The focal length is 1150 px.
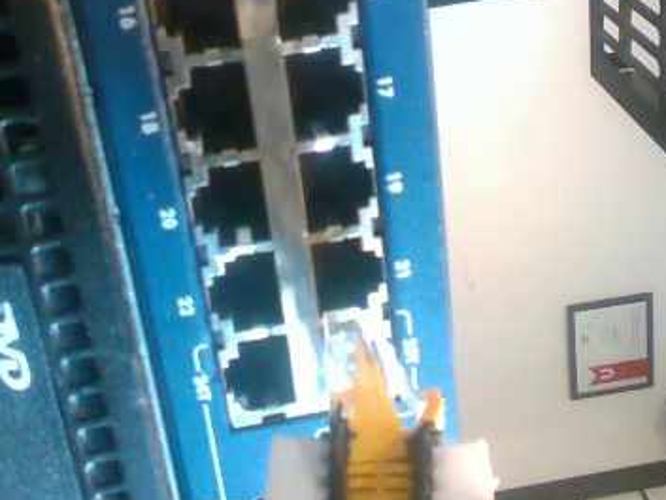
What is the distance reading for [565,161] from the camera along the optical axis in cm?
405.9

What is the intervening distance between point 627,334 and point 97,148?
4557 millimetres

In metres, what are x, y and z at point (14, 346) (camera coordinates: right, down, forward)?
(-0.040, 0.012, 0.150)

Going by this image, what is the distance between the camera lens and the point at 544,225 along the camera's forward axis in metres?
4.202

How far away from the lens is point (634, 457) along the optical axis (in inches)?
188.22

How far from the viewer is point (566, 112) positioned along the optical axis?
3974 mm

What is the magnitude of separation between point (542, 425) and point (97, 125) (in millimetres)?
4684

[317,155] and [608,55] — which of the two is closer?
[317,155]

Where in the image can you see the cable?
(374,465)

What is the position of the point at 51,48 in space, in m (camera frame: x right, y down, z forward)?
(-0.032, -0.023, 0.134)

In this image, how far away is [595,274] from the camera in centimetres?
432.8

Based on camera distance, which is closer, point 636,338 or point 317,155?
point 317,155

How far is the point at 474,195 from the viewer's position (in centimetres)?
412.9

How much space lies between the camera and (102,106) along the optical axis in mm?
146

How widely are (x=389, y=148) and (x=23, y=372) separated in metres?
0.056

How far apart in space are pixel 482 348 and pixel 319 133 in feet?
14.427

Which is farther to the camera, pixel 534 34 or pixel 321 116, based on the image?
pixel 534 34

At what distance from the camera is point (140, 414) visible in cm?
15.8
